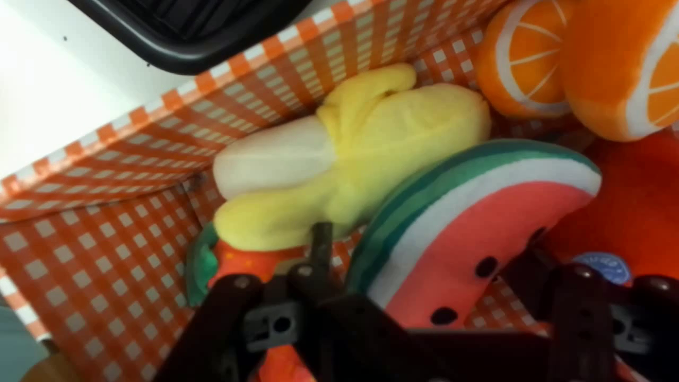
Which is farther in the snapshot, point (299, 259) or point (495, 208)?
point (299, 259)

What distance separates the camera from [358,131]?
15.6cm

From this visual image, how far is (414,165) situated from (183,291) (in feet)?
0.39

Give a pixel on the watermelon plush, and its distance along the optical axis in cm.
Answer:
(477, 223), 12.7 cm

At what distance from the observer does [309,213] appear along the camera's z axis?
0.15 metres

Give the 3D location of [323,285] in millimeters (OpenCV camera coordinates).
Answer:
(-5, 27, 112)

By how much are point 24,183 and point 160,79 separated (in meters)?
0.11

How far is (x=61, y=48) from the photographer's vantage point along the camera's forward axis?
0.651 ft

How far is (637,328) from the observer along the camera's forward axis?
0.371 feet

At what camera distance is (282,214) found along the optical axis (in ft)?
0.50

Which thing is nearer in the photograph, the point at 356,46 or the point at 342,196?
the point at 356,46

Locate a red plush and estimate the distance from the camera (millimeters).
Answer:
[636,201], 142 millimeters

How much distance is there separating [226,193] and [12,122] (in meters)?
0.13

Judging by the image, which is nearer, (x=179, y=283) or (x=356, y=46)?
(x=356, y=46)

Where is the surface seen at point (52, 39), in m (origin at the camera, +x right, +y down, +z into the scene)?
(-0.147, -0.077, 0.197)

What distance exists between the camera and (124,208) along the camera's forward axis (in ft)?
0.55

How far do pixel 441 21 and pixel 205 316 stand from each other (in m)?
0.13

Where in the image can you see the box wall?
(254,85)

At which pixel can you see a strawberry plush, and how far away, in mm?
(238, 260), 159 mm

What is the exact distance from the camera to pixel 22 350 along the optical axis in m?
0.22

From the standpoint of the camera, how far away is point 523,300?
0.14 metres
